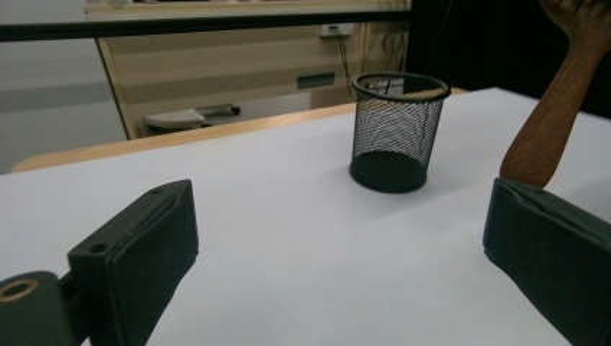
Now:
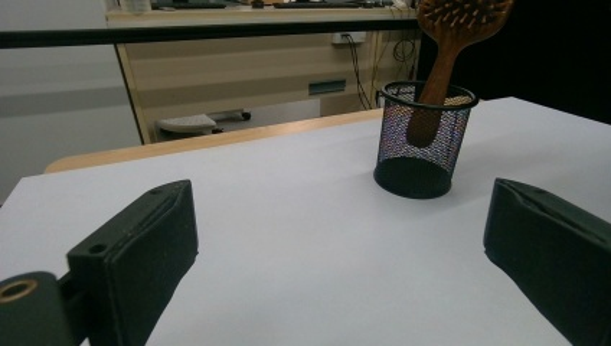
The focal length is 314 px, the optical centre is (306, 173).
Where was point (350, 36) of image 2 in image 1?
[338, 29]
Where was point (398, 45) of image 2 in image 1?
[387, 37]
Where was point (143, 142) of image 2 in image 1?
[129, 137]
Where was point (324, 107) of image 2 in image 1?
[315, 100]
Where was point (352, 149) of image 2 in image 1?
[330, 143]
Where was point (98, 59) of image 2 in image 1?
[79, 55]
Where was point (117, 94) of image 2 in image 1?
[100, 90]
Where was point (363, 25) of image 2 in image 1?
[351, 16]
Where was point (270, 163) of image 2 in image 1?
[246, 159]
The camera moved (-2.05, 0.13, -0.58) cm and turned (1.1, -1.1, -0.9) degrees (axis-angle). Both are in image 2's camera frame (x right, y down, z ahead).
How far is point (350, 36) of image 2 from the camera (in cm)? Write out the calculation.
In image 1: (338, 29)
Lens distortion: small
Without the rotation = (338, 29) rotated by (-1.1, 1.1, 0.9) degrees = (346, 36)
Disparity in x = 346 - 350 = -4 px, too small to triangulate
Depth ~ 151.1 cm
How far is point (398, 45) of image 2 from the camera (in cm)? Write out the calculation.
In image 1: (387, 37)
Lens distortion: small
Without the rotation = (387, 37) rotated by (-1.1, 1.1, 0.9) degrees = (395, 45)
Disparity in x = 395 - 398 = -3 px, too small to triangulate
Depth ~ 165.1 cm
